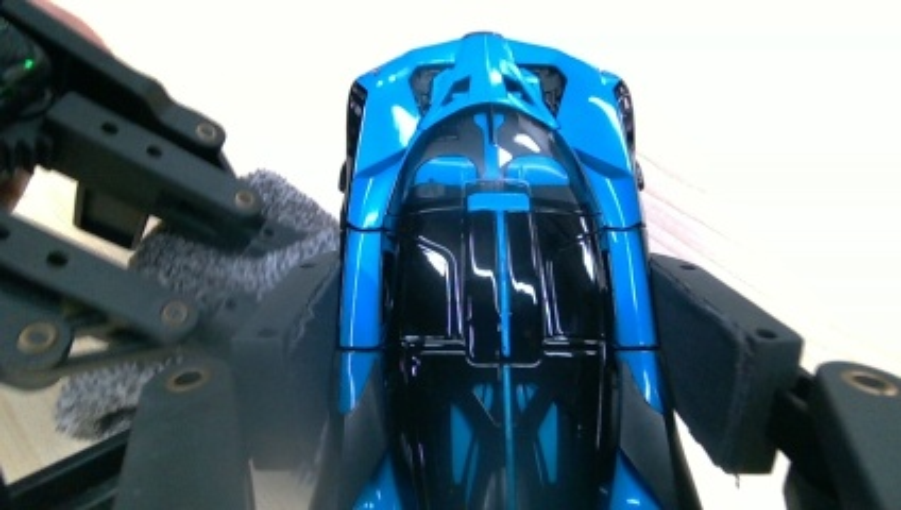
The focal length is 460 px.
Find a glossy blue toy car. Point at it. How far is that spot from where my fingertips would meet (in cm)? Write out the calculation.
Where the fingertips would meet: at (486, 281), depth ≈ 11.2 cm
Glossy blue toy car: at (498, 370), depth ≈ 7.8 cm
Ahead = object depth - fingertip depth = 7.8 - 11.2 = -3.4 cm
Right of the fingertips ≈ -0.1 cm
Down from the fingertips ≈ 1.3 cm
Total distance = sqrt(ahead^2 + right^2 + down^2) = sqrt((-3.4)^2 + (-0.1)^2 + 1.3^2) = 3.6 cm
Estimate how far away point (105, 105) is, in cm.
11.6
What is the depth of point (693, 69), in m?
0.230
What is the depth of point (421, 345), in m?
0.080
